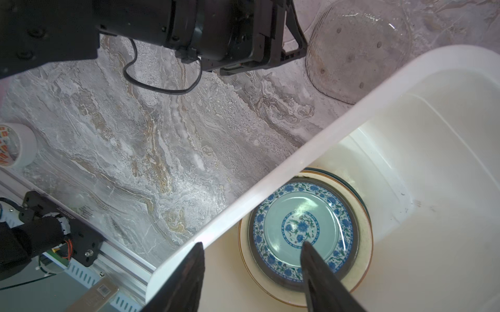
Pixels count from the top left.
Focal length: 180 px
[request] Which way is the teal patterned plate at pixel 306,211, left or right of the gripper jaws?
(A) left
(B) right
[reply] B
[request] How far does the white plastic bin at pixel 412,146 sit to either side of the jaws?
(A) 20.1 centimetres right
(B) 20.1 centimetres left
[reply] A
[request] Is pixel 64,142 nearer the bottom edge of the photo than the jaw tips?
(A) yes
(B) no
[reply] B
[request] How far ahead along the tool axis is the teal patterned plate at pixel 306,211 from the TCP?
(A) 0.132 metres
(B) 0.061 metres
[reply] A
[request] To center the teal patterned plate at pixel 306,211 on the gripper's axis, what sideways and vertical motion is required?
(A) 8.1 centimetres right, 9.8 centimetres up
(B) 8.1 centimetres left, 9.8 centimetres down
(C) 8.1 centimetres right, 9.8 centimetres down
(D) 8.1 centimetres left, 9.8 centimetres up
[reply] C
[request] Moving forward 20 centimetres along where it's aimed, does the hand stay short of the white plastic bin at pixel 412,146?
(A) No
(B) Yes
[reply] A
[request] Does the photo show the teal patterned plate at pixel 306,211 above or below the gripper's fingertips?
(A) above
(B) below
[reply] A
